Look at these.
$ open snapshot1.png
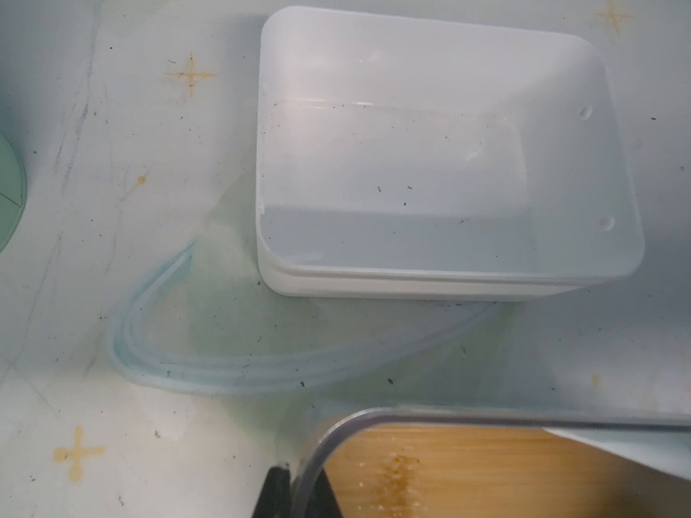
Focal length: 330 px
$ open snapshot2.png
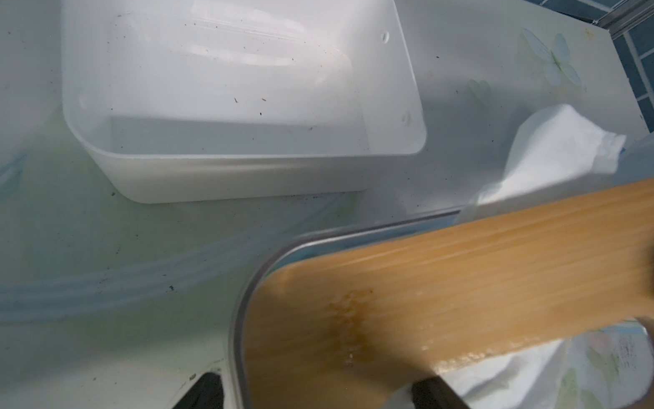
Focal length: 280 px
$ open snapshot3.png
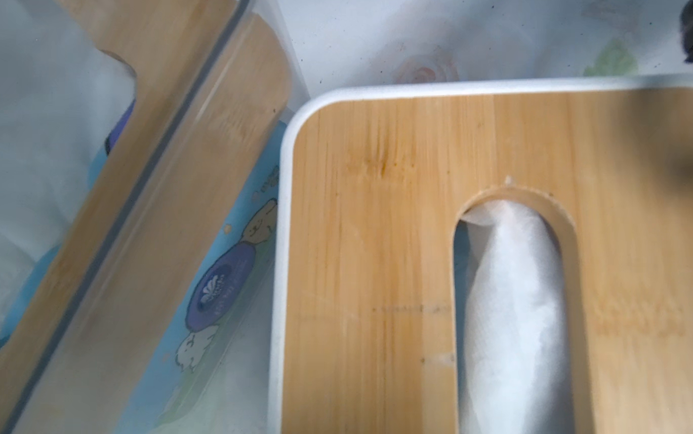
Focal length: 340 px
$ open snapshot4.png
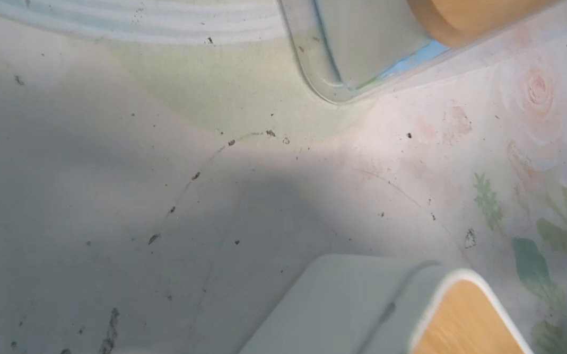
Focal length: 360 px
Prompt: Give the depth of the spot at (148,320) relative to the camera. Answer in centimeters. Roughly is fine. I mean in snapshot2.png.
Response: About 15 centimeters.

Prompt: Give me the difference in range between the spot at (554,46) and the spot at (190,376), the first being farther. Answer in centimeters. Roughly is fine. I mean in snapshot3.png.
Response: About 3 centimeters.

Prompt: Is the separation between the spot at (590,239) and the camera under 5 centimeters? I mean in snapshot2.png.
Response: No.

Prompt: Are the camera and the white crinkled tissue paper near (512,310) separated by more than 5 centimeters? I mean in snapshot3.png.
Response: Yes.

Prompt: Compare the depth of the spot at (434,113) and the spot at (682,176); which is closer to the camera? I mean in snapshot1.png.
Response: The spot at (434,113).

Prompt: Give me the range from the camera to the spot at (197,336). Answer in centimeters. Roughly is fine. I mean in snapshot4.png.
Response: About 15 centimeters.

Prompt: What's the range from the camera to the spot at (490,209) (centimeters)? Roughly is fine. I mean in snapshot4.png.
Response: About 25 centimeters.

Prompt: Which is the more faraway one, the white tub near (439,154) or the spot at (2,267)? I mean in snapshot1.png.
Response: The white tub near (439,154).

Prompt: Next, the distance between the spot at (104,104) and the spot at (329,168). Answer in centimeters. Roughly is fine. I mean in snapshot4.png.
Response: About 11 centimeters.

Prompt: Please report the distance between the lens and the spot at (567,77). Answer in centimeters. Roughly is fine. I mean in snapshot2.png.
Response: About 42 centimeters.

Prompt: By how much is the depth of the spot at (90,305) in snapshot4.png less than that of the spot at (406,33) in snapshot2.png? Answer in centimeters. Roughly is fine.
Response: 17 centimeters.

